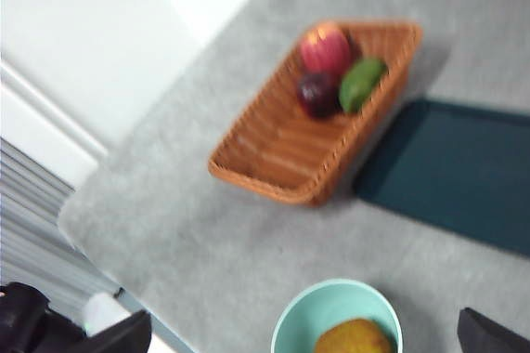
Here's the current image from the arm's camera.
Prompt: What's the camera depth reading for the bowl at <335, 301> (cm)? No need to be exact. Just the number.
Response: 40

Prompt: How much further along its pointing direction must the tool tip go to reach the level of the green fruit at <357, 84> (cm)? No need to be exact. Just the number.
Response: 44

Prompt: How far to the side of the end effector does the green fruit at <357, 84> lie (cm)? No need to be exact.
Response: right: 7

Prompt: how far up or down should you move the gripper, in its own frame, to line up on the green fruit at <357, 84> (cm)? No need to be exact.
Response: up: 4

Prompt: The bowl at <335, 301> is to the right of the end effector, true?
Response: Yes.

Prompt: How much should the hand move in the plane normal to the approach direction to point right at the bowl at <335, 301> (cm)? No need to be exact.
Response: right: 3; down: 14

